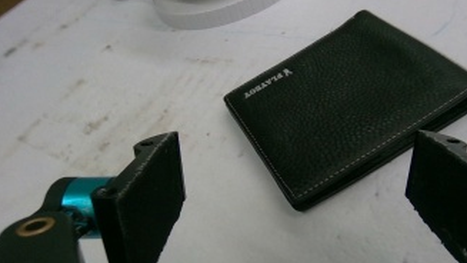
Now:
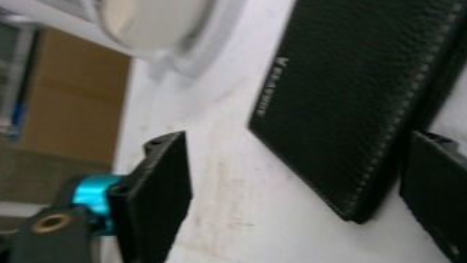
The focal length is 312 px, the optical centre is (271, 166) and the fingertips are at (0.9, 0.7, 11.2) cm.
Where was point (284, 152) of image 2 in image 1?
[257, 135]
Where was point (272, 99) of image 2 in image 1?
[262, 90]
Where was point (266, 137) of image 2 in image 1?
[242, 115]
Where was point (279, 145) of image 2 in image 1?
[255, 127]
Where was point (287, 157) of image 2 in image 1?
[259, 141]
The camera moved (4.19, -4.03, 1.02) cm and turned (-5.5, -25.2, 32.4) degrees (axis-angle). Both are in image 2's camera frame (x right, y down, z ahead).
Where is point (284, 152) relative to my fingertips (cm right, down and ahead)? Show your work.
Same point in image 1: (257, 135)
Lens distortion: small
Corrected for the turn = (257, 135) rotated by (5.5, 25.2, -32.4) degrees = (369, 76)
Shift in x = 369 - 284 = 85 px
Pixels from centre = 369 - 271 = 98 px
Depth = (focal length * move right - pixels from centre * move ahead) / shift = (312 * 4.19 - 98 * 1.02) / 85 = (1307.28 - 99.96) / 85 = 1207.32 / 85 = 14.2 cm
Right of the camera = (x - centre x) * depth / focal length = (284 - 271) * 14.2 / 312 = 0.6 cm
Down from the camera = (y - centre y) * depth / focal length = (152 - 166) * 14.2 / 312 = -0.6 cm
Offset = (right, down, depth) - fingertips = (0.6, -0.6, 14.2) - (0.9, 0.7, 11.2) = (-0.3, -1.3, 3.0) cm
Between the fingers? no
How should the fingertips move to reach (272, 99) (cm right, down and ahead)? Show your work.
Same point in image 1: (262, 90)
Lens distortion: small
Corrected for the turn = (262, 90) rotated by (5.5, 25.2, -32.4) degrees = (347, 32)
Shift in x = 347 - 272 = 75 px
Pixels from centre = 347 - 271 = 76 px
Depth = (focal length * move right - pixels from centre * move ahead) / shift = (312 * 4.19 - 76 * 1.02) / 75 = (1307.28 - 77.52) / 75 = 1229.76 / 75 = 16.4 cm
Right of the camera = (x - centre x) * depth / focal length = (272 - 271) * 16.4 / 312 = 0.1 cm
Down from the camera = (y - centre y) * depth / focal length = (99 - 166) * 16.4 / 312 = -3.5 cm
Offset = (right, down, depth) - fingertips = (0.1, -3.5, 16.4) - (0.9, 0.7, 11.2) = (-0.8, -4.2, 5.2) cm
Between the fingers? no
